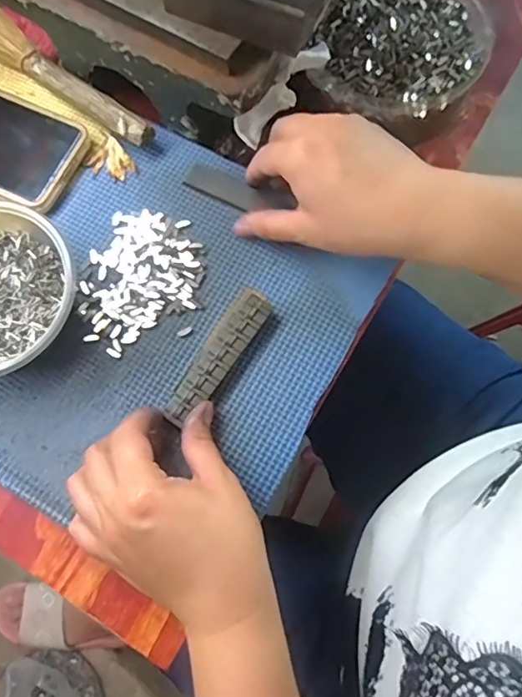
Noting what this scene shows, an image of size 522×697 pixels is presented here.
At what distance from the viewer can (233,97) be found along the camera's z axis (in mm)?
337

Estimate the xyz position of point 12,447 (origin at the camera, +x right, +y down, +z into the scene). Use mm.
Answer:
(-160, 63, 323)

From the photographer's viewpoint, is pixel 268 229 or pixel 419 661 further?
pixel 268 229

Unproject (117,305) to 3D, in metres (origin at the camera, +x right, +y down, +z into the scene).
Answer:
(-0.098, -0.029, 0.352)

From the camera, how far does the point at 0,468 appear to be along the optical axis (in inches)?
12.61

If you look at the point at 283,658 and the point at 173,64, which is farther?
the point at 173,64

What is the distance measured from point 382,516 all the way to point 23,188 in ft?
1.183

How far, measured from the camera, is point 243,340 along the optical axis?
1.121ft

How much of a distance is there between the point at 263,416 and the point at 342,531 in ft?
0.786

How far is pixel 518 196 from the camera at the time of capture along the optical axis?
12.80 inches

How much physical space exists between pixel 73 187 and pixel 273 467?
9.74 inches

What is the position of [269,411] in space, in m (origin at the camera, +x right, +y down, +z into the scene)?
(0.005, 0.041, 0.343)

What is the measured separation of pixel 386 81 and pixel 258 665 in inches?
15.00

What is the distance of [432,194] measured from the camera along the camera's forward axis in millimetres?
313

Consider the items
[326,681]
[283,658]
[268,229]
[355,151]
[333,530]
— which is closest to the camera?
[283,658]

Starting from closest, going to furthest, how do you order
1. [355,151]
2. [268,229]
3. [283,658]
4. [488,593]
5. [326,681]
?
[488,593]
[283,658]
[355,151]
[268,229]
[326,681]

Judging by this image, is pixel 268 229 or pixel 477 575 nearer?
pixel 477 575

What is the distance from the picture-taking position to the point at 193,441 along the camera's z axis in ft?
1.002

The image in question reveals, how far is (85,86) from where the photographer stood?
0.387m

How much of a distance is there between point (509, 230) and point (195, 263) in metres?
0.194

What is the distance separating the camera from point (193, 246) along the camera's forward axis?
1.203 ft

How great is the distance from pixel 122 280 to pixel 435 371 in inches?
11.06

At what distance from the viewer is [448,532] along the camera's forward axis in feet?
0.955
